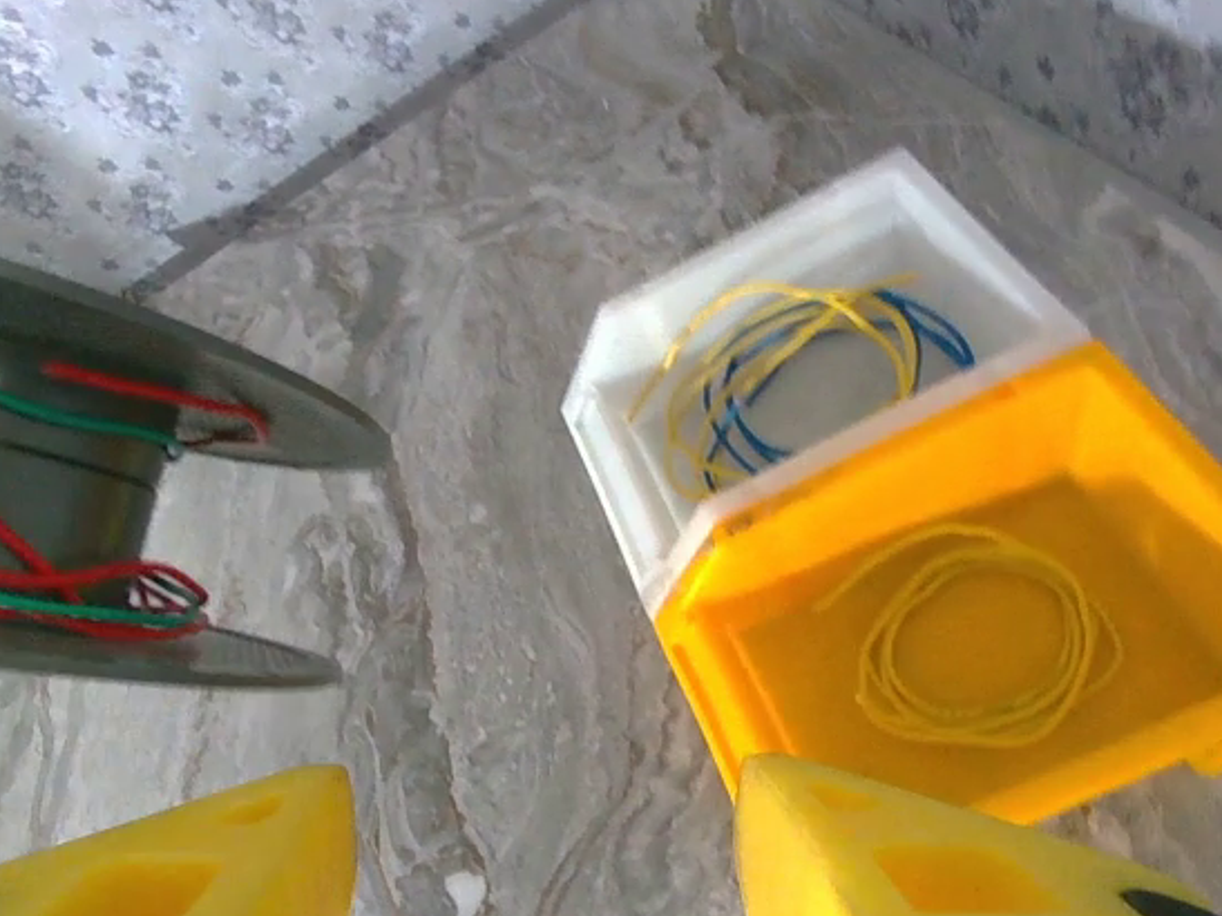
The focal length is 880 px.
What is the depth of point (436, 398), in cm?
50.6
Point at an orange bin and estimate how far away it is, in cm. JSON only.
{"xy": [1066, 461], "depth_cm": 32.6}
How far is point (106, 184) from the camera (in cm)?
67.0
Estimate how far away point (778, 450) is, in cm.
38.8
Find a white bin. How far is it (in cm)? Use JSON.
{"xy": [883, 220], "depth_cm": 36.9}
